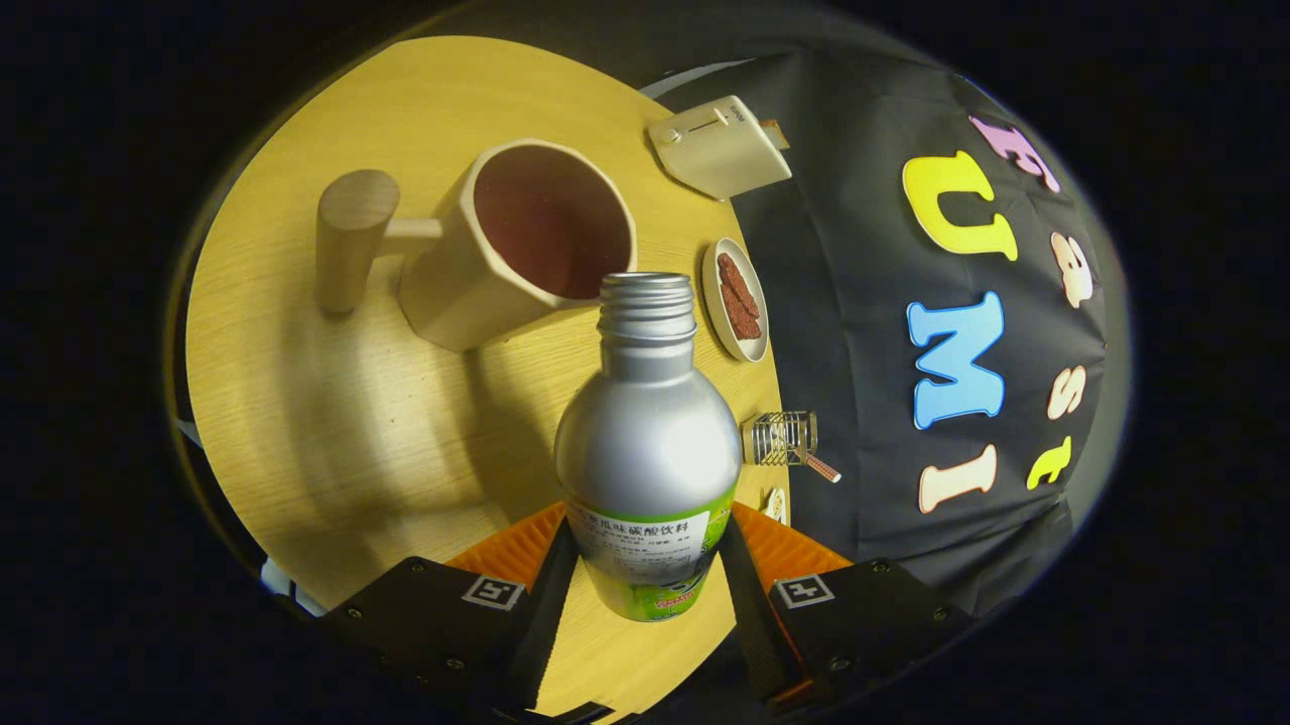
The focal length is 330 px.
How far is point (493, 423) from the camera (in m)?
0.21
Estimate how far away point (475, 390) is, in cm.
20.4
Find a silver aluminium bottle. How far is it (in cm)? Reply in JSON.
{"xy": [647, 436], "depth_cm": 8.6}
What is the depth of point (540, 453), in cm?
23.3
